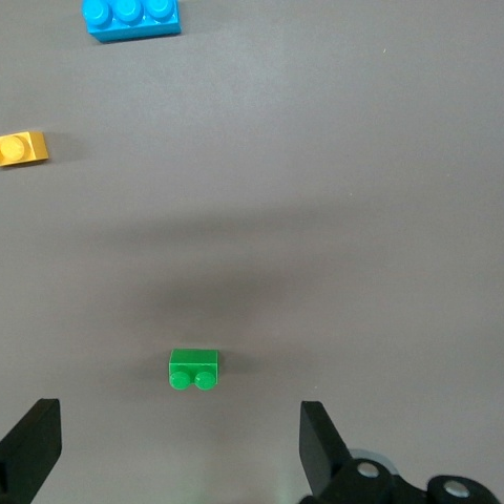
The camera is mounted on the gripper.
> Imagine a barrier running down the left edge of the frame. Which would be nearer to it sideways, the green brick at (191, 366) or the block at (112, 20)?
The block
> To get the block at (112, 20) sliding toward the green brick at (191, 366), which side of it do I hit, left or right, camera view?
Left
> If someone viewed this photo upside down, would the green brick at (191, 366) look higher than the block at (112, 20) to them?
Yes
